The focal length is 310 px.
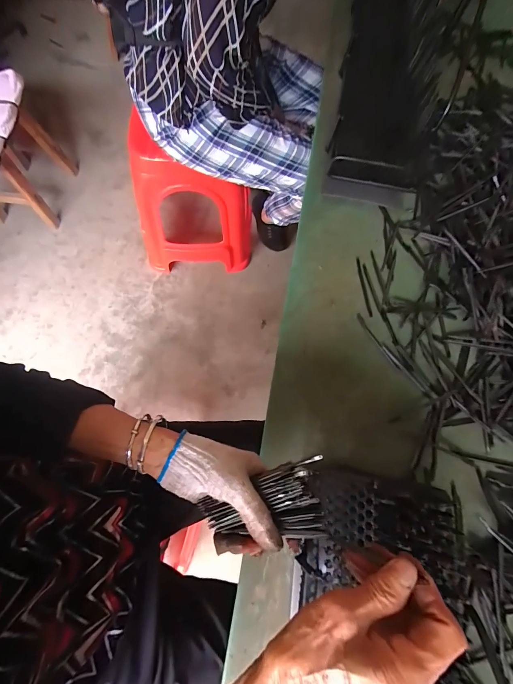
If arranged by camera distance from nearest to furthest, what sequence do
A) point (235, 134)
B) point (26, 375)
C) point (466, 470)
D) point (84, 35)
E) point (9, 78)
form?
point (26, 375) → point (466, 470) → point (235, 134) → point (9, 78) → point (84, 35)

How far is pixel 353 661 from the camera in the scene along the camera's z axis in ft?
0.675

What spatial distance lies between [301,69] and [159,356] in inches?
35.92

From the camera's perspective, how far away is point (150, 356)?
42.65 inches

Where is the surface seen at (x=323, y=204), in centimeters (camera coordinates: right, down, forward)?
(11.5, -25.6, 59.0)

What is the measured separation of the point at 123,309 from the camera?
112.4 centimetres

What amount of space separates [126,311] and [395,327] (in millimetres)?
943

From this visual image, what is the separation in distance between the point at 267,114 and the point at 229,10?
0.722 feet

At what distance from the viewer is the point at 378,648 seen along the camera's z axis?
8.31 inches

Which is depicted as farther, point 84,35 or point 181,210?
point 84,35

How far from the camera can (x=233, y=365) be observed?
108.8 cm

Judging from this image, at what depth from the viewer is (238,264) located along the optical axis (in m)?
1.222

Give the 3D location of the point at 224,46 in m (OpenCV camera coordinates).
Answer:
(-0.065, -0.536, 0.551)

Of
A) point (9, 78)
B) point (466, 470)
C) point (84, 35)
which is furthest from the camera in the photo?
point (84, 35)

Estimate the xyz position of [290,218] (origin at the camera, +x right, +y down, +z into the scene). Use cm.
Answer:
(8.5, -35.8, 90.7)

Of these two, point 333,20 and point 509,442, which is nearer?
point 509,442

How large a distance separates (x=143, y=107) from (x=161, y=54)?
0.116 metres

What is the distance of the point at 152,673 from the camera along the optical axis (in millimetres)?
390

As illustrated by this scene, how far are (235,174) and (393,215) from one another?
0.367m

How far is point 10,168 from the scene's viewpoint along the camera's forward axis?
100.0 cm

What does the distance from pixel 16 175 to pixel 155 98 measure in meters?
0.768

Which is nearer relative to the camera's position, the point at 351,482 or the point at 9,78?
the point at 351,482

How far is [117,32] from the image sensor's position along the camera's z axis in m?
0.694
